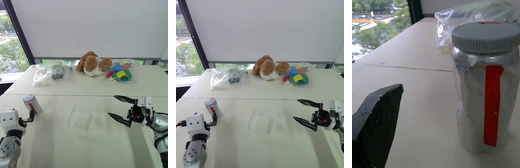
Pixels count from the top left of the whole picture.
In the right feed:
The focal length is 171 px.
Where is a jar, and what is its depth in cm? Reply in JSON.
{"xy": [486, 99], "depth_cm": 11.4}
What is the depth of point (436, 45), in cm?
38.3
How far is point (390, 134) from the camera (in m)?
0.077
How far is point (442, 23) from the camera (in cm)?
42.4
